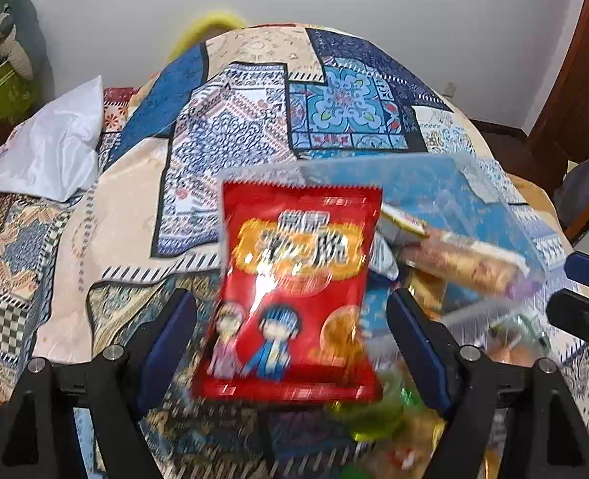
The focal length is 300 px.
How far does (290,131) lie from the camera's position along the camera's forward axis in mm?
412

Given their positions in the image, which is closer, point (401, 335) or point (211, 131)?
point (401, 335)

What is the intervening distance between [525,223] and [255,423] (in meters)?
0.385

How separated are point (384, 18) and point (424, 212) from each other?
4.094 ft

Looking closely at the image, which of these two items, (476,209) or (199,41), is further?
(199,41)

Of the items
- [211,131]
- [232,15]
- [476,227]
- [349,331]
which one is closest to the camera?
[349,331]

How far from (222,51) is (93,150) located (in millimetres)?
407

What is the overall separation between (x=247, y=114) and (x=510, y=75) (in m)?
1.873

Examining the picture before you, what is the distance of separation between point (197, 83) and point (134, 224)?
287mm

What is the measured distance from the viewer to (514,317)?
0.214m

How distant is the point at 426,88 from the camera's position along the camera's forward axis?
1.723 feet

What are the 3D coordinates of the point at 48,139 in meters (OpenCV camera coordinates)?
(-0.629, -0.237, 0.530)

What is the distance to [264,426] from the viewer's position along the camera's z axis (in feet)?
0.595

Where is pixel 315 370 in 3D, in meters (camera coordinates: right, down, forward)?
(0.009, 0.058, 0.122)

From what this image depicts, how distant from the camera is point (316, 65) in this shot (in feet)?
1.421

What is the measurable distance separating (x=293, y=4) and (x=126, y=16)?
742 mm

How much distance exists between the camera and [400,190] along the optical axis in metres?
0.327

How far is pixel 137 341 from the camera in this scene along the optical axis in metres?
0.077

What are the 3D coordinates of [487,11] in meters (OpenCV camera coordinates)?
(1.029, -1.158, 0.947)

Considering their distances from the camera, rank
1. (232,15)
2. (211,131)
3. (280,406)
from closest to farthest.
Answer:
(280,406) < (211,131) < (232,15)

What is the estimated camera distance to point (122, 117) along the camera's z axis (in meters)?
0.635

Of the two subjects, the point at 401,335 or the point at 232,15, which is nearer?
the point at 401,335

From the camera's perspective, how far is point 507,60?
1188 mm
